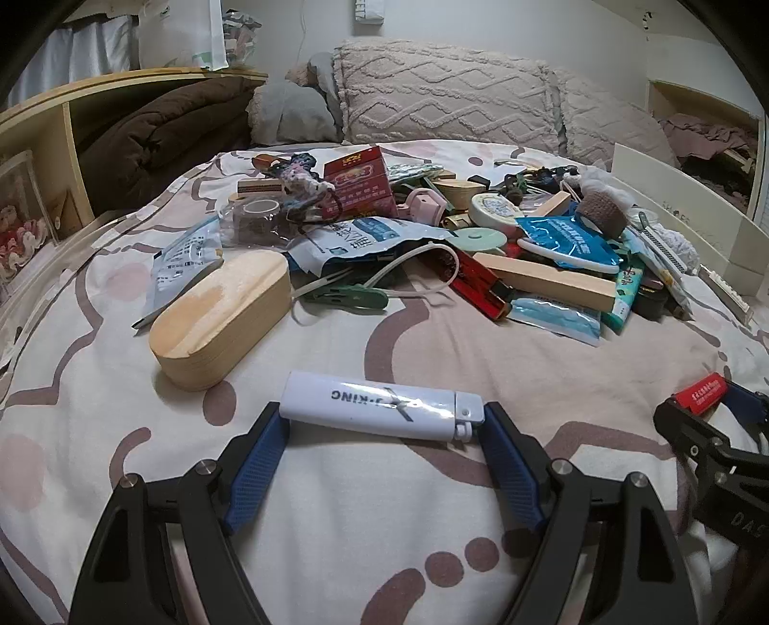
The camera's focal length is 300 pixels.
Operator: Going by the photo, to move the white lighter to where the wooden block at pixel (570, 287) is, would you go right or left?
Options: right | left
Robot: right
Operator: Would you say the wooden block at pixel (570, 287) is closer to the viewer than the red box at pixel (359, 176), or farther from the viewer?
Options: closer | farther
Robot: closer
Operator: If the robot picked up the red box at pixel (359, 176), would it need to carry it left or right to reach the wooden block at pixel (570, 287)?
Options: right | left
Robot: right
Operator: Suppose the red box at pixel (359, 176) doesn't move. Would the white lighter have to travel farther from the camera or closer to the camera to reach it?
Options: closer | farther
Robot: farther
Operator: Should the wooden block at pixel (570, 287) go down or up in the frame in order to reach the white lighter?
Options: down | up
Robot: down
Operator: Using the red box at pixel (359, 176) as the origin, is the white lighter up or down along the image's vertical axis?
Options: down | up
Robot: down
